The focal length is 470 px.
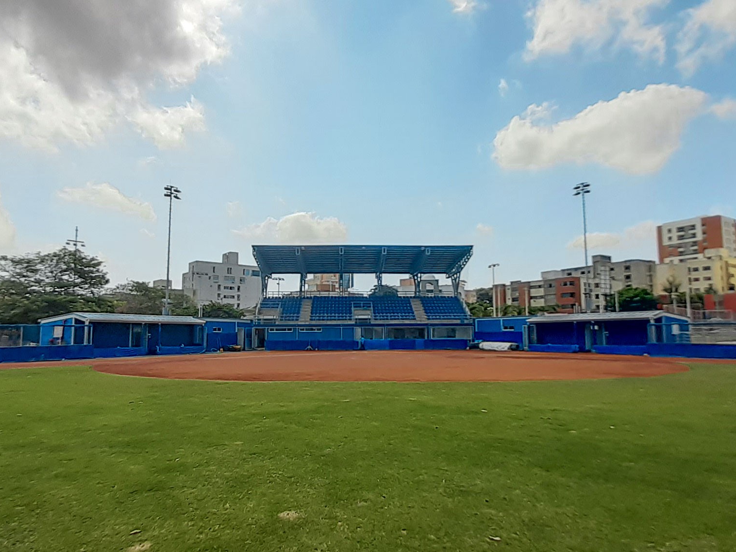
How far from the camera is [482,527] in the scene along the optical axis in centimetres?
399

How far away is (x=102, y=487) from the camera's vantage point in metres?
4.93

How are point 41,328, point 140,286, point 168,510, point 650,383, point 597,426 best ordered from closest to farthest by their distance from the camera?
point 168,510
point 597,426
point 650,383
point 41,328
point 140,286

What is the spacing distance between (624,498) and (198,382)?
14269 millimetres

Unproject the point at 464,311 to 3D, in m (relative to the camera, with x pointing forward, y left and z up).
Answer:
(52.68, -10.81, -4.05)

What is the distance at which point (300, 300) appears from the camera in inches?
2126

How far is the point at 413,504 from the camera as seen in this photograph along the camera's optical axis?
4508mm

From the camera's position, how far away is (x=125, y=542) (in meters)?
3.71

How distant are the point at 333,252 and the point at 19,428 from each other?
145ft

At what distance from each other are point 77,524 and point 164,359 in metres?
29.6

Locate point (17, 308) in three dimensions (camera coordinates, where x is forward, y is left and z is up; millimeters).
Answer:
(41446, 31206, -2915)

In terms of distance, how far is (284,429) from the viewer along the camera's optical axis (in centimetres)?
778

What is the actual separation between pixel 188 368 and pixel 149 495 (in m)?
20.3

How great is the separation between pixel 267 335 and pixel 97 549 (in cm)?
4517

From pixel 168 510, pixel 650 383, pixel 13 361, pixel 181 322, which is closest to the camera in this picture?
pixel 168 510

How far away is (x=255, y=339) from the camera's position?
49.3 metres

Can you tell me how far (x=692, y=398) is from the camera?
11.2 meters

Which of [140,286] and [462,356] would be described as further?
[140,286]

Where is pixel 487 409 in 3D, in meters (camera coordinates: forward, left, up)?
(9.78, -2.47, -2.78)

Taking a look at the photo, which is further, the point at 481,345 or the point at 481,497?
the point at 481,345

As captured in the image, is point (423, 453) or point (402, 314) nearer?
point (423, 453)

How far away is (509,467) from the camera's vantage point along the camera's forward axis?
5.63 metres

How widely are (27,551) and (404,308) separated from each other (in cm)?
5027
